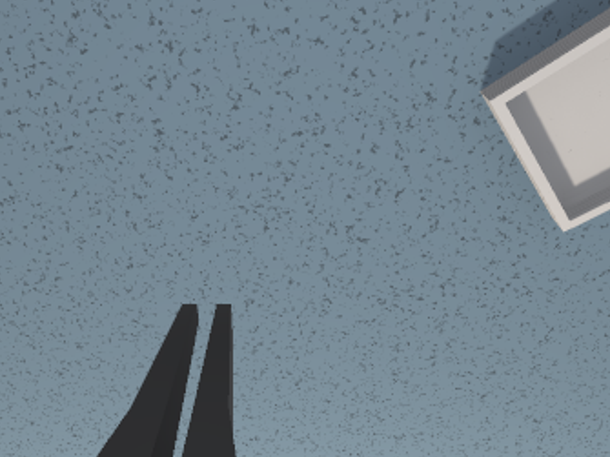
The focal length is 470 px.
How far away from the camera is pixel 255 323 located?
0.832 feet

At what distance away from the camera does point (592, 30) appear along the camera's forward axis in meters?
0.166

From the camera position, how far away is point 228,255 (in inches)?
8.94

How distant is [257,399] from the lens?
292mm

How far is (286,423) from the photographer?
0.306 metres

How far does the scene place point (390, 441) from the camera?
1.045ft

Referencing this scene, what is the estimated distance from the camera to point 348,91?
18.2 cm

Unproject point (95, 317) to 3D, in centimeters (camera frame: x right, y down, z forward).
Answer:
(-11.3, 4.8, 24.9)

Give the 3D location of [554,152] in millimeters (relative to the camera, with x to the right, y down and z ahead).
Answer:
(99, -31, 196)

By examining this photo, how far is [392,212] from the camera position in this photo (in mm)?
215

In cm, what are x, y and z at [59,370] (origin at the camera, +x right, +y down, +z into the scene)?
(-14.7, 8.4, 27.4)

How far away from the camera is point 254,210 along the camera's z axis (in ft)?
0.697
